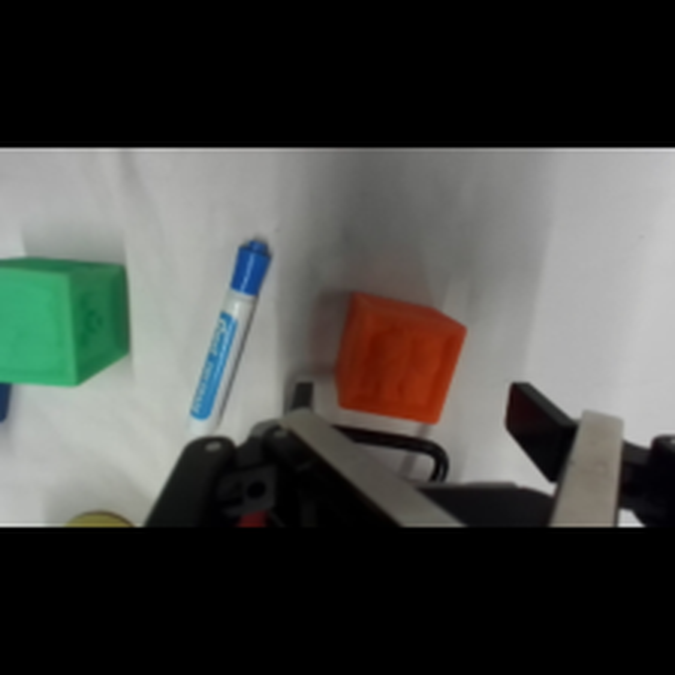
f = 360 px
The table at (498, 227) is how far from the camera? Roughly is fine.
about 22 centimeters

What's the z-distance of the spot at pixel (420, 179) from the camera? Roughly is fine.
about 21 centimeters

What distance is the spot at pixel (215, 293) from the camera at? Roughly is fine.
about 22 centimeters

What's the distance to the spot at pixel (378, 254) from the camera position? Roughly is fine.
about 22 centimeters

